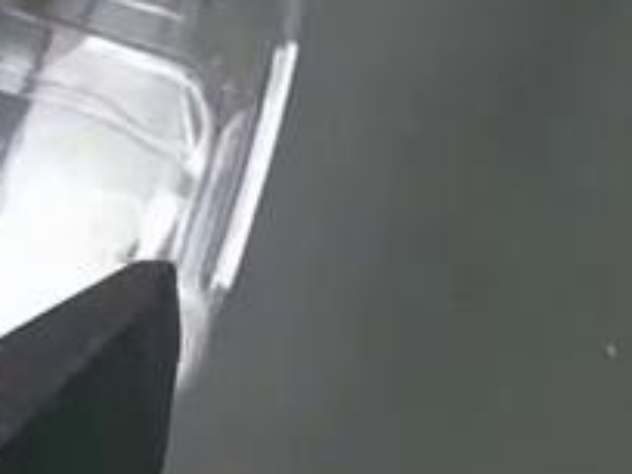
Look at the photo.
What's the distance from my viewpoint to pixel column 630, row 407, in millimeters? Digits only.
361
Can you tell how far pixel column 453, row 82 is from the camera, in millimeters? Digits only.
392
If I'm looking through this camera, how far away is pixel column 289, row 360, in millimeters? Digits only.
341
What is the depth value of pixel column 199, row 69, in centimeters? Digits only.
36.9
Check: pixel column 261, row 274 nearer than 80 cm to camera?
yes
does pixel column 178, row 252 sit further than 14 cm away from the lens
yes
